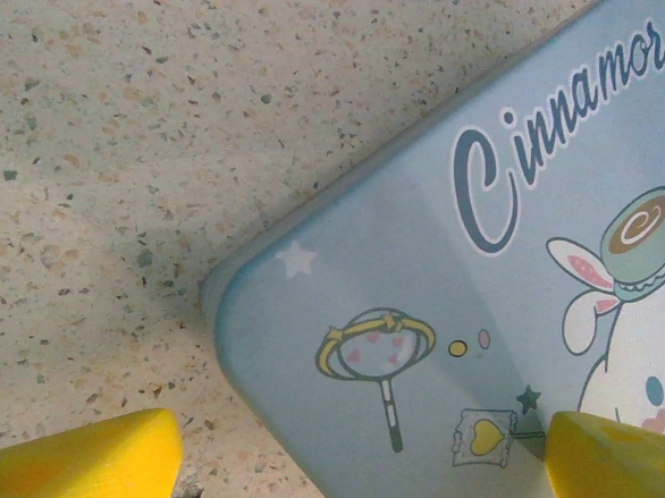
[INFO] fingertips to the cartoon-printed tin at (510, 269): 0.05 metres
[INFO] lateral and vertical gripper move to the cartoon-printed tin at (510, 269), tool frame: right: 0.03 metres / up: 0.03 metres
